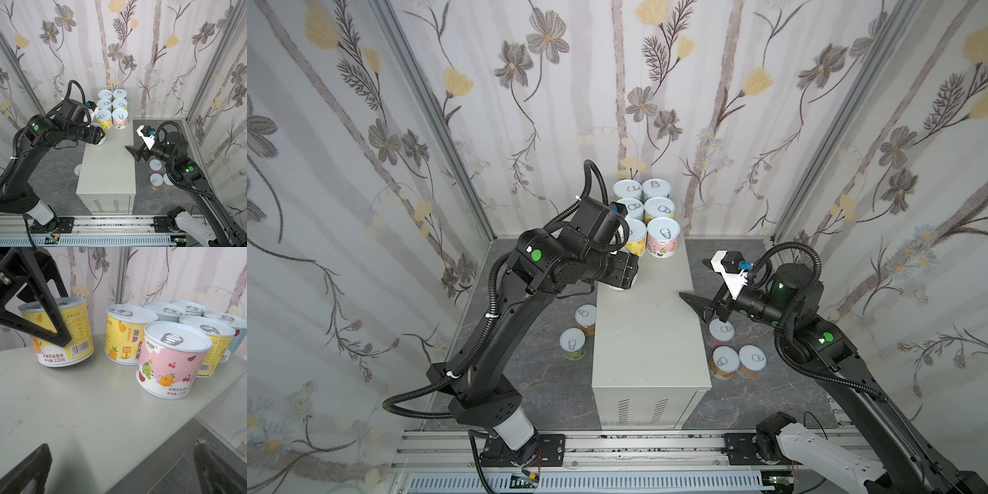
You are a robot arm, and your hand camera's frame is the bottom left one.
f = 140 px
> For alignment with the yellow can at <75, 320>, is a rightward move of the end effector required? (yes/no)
No.
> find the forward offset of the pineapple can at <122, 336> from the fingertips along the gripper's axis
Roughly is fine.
I'd say 13 centimetres.
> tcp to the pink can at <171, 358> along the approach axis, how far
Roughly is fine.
7 centimetres more.
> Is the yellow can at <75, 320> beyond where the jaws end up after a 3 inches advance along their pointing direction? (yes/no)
Yes.
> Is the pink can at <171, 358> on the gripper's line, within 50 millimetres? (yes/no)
No.
